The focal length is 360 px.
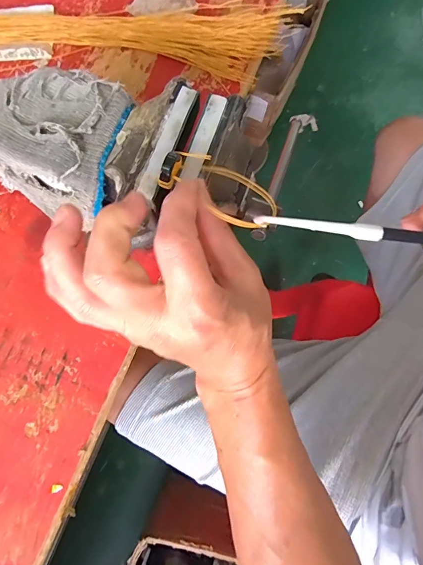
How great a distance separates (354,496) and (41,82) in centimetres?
44.5

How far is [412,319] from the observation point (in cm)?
43.0

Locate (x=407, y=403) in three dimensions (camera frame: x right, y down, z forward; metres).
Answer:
(0.192, 0.117, 0.373)

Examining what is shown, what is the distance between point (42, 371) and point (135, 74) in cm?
31.8

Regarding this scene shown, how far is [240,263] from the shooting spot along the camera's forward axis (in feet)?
0.67

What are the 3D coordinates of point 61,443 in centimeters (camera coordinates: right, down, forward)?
(-12.6, 13.3, 31.1)

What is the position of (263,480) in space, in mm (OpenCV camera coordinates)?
(32, 122, 237)

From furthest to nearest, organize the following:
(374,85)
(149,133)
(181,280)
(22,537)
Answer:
(374,85)
(22,537)
(149,133)
(181,280)

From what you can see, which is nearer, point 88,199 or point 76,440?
point 88,199

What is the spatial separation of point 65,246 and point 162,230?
47 mm

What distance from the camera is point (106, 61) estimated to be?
0.38 metres

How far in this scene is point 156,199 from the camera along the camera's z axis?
21.7 centimetres

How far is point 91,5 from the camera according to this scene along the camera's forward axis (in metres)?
0.39

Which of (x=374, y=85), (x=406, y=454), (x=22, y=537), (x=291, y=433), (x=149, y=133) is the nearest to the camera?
(x=149, y=133)

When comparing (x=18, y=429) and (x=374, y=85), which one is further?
(x=374, y=85)

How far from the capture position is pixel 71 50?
0.38 m

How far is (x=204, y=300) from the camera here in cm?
17.1

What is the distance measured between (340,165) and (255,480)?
1.19m

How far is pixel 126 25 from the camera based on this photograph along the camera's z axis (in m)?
0.37

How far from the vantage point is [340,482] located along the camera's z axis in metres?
0.37

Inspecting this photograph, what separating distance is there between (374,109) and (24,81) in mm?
1330

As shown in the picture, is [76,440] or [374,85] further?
[374,85]

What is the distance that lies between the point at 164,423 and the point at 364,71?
1410 mm
